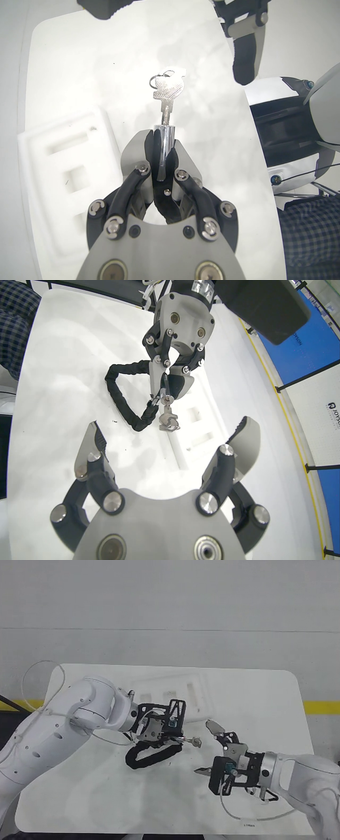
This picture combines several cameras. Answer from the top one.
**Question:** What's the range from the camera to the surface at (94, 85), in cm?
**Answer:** About 33.6 centimeters.

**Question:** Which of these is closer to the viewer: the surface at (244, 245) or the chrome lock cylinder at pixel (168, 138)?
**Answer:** The chrome lock cylinder at pixel (168, 138).

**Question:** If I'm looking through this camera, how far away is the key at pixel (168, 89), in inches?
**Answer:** About 4.1 inches.

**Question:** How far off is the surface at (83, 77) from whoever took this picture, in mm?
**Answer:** About 338 millimeters.

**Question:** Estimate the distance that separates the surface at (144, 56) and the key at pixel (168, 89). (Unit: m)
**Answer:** About 0.325 meters.

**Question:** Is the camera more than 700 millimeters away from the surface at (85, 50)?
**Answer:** No.

